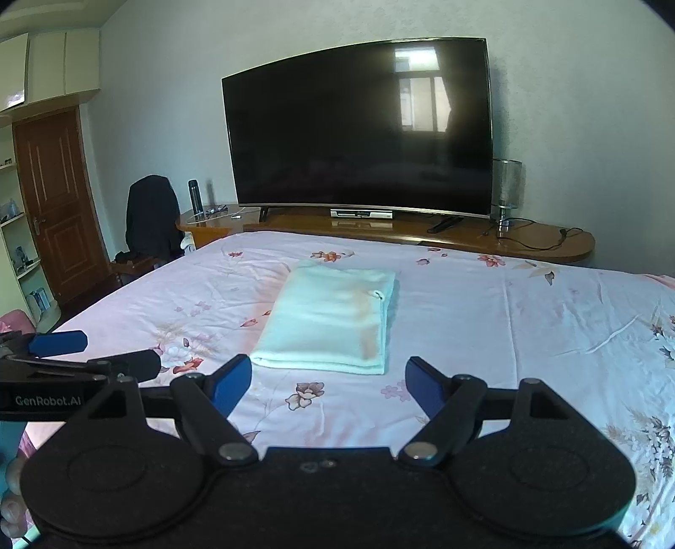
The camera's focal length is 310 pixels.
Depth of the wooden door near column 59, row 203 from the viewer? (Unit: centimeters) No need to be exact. approx. 186 centimeters
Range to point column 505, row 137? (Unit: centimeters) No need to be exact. approx. 98 centimeters
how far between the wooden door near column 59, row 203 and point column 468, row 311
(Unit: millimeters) approx. 2882 millimeters
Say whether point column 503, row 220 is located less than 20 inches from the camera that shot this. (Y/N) N
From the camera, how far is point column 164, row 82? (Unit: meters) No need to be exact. approx. 1.42 meters
